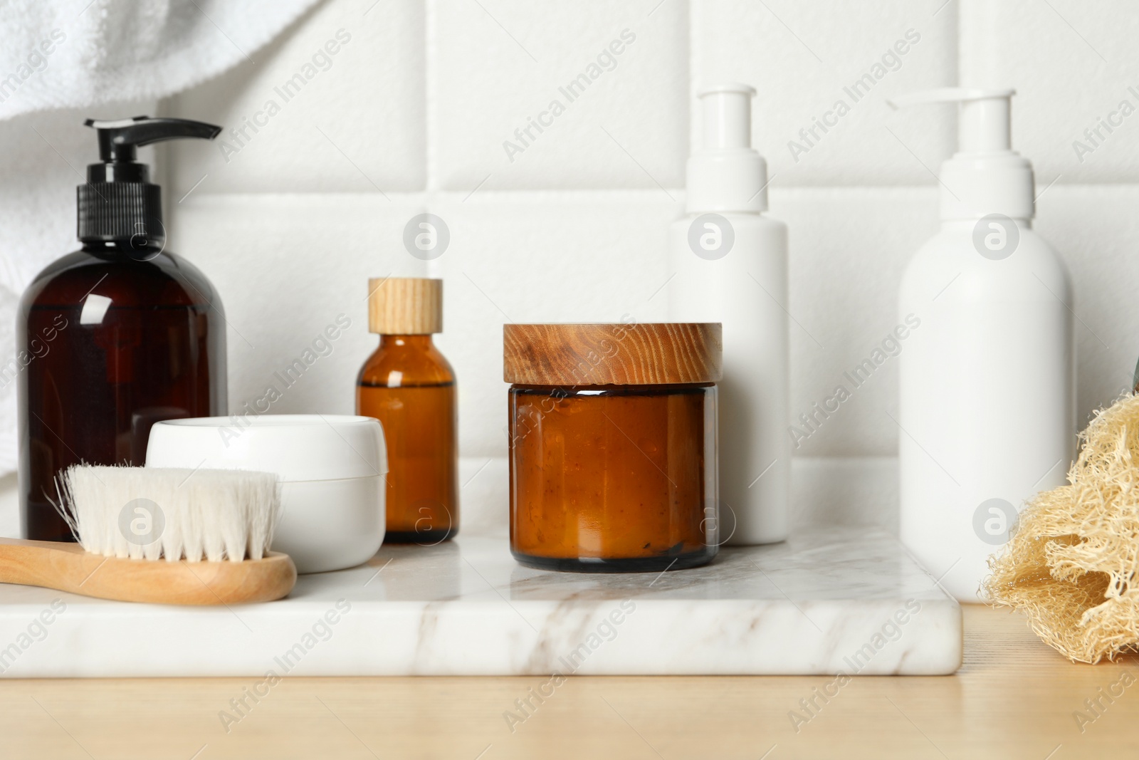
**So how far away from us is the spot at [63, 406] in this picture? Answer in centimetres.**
Roughly 52.6 cm

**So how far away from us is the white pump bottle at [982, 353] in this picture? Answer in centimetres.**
Roughly 49.3 cm

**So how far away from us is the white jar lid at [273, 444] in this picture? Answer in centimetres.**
Roughly 47.0 cm

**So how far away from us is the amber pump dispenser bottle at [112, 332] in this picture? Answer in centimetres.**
Roughly 52.3 cm

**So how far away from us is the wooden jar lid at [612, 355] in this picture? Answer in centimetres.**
Roughly 46.3 cm

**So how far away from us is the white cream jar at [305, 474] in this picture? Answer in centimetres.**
Roughly 47.2 cm

